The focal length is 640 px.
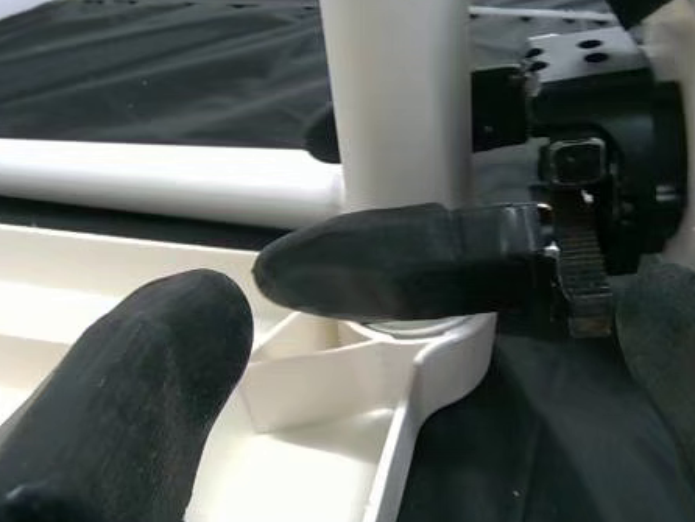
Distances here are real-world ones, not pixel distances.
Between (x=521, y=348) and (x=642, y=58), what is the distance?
0.116 m

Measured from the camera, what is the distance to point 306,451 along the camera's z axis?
18.8cm

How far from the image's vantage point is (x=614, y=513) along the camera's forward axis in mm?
177

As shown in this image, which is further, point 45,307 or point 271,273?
point 45,307

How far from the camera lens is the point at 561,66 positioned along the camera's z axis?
0.156 meters

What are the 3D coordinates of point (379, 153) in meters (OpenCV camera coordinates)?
(0.009, -0.031, 0.173)

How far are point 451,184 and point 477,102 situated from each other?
2.8 cm

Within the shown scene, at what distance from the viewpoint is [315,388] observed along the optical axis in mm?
190

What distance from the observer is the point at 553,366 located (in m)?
0.221

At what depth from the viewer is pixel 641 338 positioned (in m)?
0.094

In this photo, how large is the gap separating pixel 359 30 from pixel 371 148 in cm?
3.2

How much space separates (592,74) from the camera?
0.147 meters

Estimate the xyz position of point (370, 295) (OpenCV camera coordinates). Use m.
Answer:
(0.006, 0.008, 0.158)

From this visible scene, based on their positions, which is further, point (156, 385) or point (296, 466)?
point (296, 466)

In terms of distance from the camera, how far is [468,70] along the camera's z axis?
0.556 ft

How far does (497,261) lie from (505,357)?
0.301 ft

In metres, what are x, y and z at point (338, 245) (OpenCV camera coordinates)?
(-0.002, -0.004, 0.157)

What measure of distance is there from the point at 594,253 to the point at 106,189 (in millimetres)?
229

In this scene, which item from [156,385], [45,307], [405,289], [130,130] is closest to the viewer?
[156,385]

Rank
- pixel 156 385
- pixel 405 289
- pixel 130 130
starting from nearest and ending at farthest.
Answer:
1. pixel 156 385
2. pixel 405 289
3. pixel 130 130

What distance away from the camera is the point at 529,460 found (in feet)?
0.637

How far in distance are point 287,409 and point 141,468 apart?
0.424 feet
